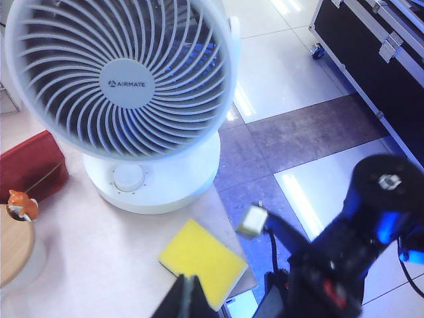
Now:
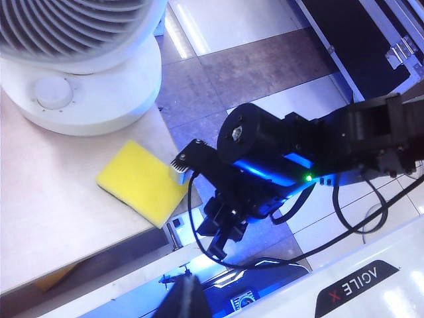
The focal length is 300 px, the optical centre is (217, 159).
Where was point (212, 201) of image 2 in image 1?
[269, 287]
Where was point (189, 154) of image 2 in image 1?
moved
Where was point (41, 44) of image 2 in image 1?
[129, 147]
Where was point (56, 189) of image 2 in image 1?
[123, 265]
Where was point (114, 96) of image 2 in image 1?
[179, 179]
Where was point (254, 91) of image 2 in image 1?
[302, 155]
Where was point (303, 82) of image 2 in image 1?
[352, 146]
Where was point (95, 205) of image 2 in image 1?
[156, 283]
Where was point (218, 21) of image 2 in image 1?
[265, 91]
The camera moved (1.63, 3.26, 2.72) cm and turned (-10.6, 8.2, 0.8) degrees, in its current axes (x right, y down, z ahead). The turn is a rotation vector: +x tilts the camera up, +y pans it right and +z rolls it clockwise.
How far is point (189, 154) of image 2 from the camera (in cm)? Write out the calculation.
In image 1: it moved, so can't triangulate
Depth ≈ 35.5 cm
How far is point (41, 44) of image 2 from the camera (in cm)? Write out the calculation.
In image 1: (129, 147)
Lens distortion: small
With the camera's turn undone = (129, 147) rotated by (10.6, -8.2, -0.8) degrees = (76, 90)
Disparity in y = 90 - 44 = 46 px
Pixels from centre = 90 - 159 = -69 px
Depth = (focal length * move down - pixels from centre * move ahead) / disparity = (300 * 3.26 - (-69) * 2.72) / 46 = (978 - (-187.68)) / 46 = 1165.68 / 46 = 25.3 cm
